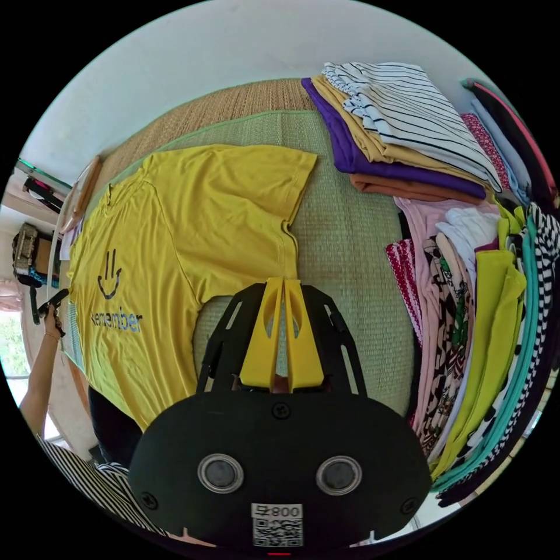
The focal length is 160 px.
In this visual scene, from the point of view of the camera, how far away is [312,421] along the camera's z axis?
41 millimetres

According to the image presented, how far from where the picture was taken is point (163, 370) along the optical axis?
0.229m

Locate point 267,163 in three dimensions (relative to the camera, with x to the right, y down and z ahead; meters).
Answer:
(-0.026, -0.215, 0.245)

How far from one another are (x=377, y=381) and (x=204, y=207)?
410 mm

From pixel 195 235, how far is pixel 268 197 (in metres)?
0.140

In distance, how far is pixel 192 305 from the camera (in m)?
0.238

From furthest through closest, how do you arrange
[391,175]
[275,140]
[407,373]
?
[275,140]
[407,373]
[391,175]

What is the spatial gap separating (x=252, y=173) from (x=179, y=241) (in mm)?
179

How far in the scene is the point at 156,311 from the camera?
24.9 cm

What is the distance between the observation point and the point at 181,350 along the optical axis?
0.229m

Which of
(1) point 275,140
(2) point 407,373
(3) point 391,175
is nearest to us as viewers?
(3) point 391,175

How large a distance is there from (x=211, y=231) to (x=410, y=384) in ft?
1.389

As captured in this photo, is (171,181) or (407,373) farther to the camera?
(171,181)

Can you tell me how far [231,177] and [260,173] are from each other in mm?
55

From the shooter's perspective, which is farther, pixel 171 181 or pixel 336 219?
pixel 171 181

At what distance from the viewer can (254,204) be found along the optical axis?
0.242m

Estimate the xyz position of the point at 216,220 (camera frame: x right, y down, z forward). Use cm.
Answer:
(-11.1, -10.6, 25.0)

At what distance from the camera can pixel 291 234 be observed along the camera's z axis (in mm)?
232

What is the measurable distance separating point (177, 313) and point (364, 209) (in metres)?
0.350

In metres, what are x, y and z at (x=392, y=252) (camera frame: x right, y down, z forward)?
(0.161, -0.045, 0.205)

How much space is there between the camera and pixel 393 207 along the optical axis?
219 mm

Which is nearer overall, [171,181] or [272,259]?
[272,259]

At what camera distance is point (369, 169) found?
0.540 ft
